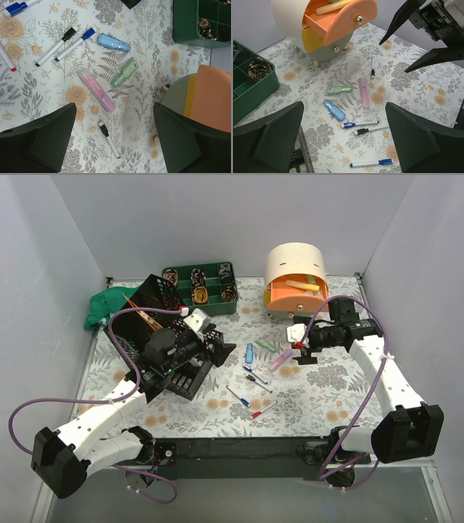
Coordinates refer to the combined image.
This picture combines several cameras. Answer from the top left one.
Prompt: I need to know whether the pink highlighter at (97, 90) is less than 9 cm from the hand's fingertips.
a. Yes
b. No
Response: b

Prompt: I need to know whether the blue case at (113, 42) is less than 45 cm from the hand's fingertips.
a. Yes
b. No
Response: a

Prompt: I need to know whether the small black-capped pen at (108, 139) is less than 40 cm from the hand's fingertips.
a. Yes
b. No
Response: a

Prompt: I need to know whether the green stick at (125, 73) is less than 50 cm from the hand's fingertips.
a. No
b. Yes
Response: b

